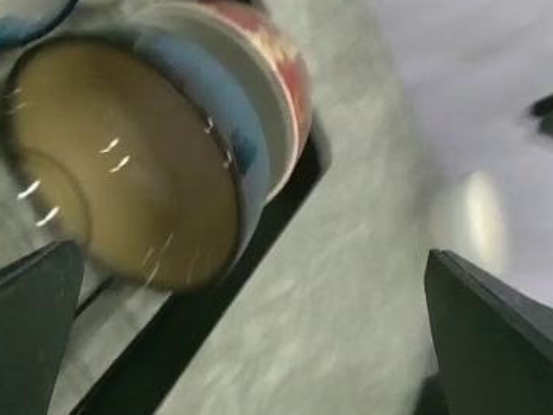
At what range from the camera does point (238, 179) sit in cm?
23.1

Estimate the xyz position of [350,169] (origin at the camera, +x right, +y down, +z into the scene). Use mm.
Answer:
(70, -36, 581)

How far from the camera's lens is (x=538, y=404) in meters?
0.086

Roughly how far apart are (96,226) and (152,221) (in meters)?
0.033

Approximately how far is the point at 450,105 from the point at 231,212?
1.868 feet

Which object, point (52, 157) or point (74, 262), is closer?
point (74, 262)

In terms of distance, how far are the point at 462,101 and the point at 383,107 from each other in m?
0.131

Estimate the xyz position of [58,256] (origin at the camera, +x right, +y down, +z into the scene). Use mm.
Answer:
(-48, 11, 135)

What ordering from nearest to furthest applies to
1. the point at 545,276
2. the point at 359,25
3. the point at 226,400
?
the point at 226,400, the point at 359,25, the point at 545,276

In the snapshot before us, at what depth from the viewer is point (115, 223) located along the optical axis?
0.296m

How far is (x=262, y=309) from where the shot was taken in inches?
17.20

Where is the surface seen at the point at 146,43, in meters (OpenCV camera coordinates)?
(-0.049, -0.062, 0.228)

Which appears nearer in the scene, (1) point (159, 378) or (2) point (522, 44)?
(1) point (159, 378)

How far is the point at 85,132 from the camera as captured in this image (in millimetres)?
281

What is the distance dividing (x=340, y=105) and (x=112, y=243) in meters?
0.345

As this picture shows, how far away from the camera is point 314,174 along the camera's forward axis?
40.8 centimetres

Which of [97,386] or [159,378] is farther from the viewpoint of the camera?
[97,386]

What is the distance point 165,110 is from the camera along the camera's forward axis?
244mm

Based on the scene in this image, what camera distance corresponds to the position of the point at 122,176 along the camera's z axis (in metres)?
0.289

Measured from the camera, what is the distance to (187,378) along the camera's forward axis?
367 mm

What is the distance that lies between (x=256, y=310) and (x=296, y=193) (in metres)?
0.094

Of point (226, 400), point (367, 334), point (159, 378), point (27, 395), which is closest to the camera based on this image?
point (27, 395)

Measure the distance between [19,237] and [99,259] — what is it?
39 millimetres
